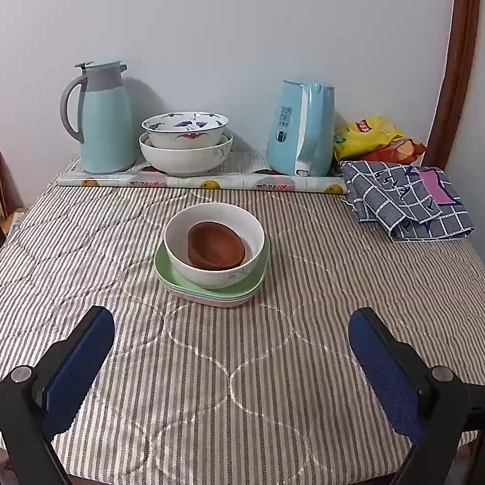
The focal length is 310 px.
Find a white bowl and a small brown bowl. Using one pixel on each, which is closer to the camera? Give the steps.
White bowl: pixel (215, 273), depth ≈ 32.9 cm
Small brown bowl: pixel (215, 245), depth ≈ 38.0 cm
Depths: 32.9 < 38.0
Closer: white bowl
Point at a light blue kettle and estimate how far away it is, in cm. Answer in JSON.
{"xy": [302, 128], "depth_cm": 56.1}
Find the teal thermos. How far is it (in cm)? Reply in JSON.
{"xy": [100, 118], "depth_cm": 55.1}
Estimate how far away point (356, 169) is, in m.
0.548
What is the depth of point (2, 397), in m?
0.055
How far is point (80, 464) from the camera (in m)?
0.202
